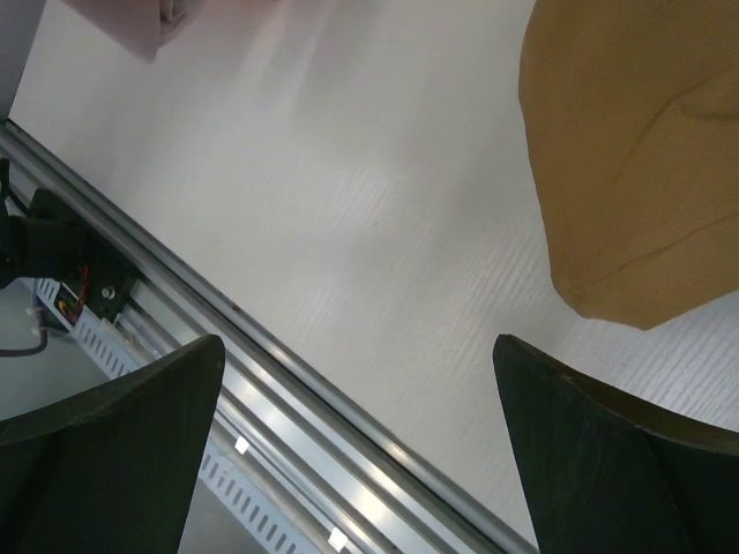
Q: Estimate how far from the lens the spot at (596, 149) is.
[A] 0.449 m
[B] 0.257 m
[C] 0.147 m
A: [B] 0.257 m
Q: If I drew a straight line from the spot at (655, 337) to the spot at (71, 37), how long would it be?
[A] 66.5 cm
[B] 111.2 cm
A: [A] 66.5 cm
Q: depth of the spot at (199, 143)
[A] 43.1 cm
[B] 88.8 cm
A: [A] 43.1 cm
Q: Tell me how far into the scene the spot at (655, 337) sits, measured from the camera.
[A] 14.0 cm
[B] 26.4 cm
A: [B] 26.4 cm
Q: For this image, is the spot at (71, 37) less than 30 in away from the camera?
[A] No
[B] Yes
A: [B] Yes
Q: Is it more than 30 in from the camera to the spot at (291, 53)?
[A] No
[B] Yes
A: [A] No
